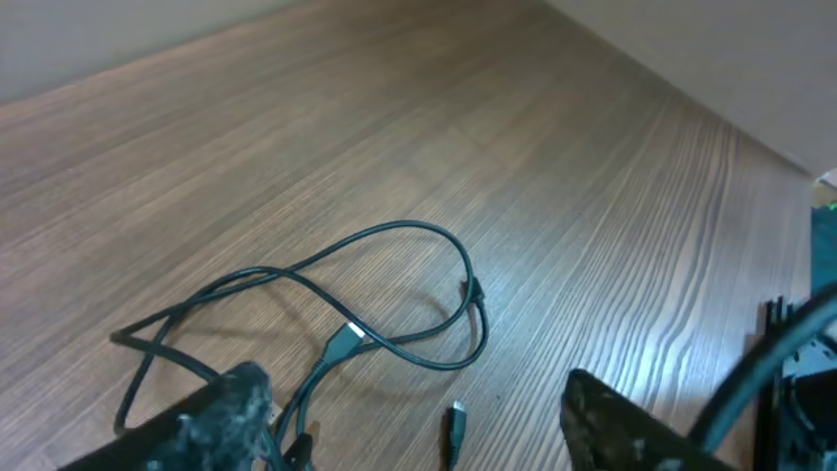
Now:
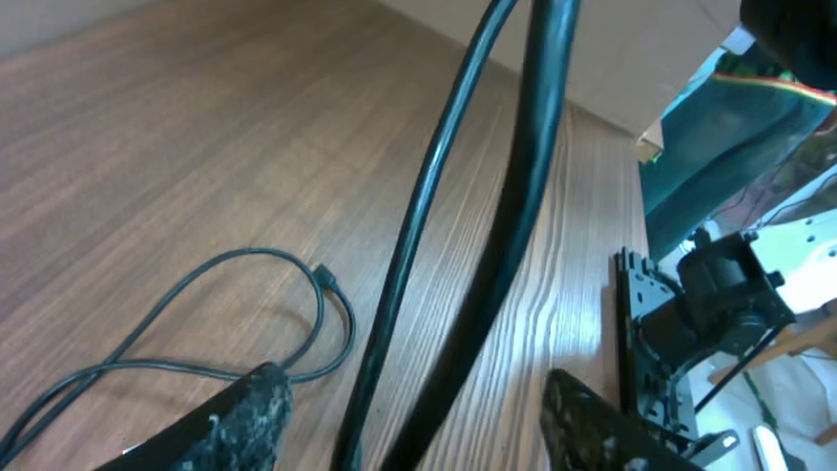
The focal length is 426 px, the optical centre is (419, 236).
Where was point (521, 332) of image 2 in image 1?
[649, 357]
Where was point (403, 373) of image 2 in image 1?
[527, 366]
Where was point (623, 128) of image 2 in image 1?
[798, 165]
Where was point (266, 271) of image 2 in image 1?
[413, 243]
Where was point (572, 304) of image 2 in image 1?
[709, 342]
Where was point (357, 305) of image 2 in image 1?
[491, 295]
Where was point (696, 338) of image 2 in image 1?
moved
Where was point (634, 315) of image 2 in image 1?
[787, 374]
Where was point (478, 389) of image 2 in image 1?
hidden
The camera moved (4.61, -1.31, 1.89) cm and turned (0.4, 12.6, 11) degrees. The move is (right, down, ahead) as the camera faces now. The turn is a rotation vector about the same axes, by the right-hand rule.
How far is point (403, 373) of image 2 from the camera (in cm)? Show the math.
Same point in image 1: (527, 366)
Lens distortion: small
Corrected for the turn = (527, 366) rotated by (-0.4, -12.6, -11) degrees = (454, 351)
Parallax in x = 454 - 403 = 51 px
Pixels from centre = 454 - 419 = 35 px
Depth = (focal length * move right - pixels from centre * move ahead) / parallax = (426 * 4.61 - 35 * 1.89) / 51 = (1963.86 - 66.15) / 51 = 1897.71 / 51 = 37.2 cm
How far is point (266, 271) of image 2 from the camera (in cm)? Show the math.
Same point in image 1: (413, 243)
Lens distortion: small
Corrected for the turn = (413, 243) rotated by (-0.4, -12.6, -11) degrees = (320, 256)
Parallax in x = 320 - 266 = 54 px
Pixels from centre = 320 - 419 = -99 px
Depth = (focal length * move right - pixels from centre * move ahead) / parallax = (426 * 4.61 - (-99) * 1.89) / 54 = (1963.86 - (-187.11)) / 54 = 2150.97 / 54 = 39.8 cm
